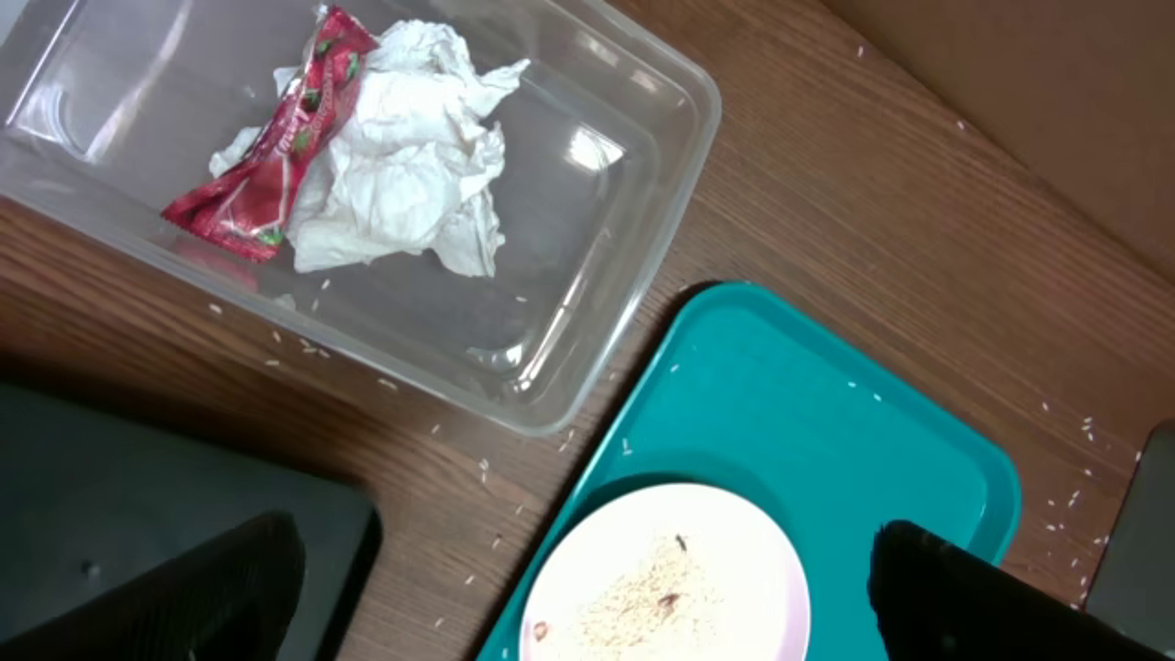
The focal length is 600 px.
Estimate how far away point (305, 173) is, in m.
0.287
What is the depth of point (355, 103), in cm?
30.2
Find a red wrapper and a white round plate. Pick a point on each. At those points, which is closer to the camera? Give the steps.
Red wrapper: at (234, 212), depth ≈ 29.2 cm
White round plate: at (731, 533), depth ≈ 38.2 cm
Comparison: 29.2 < 38.2
Closer: red wrapper
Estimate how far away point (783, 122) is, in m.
0.398
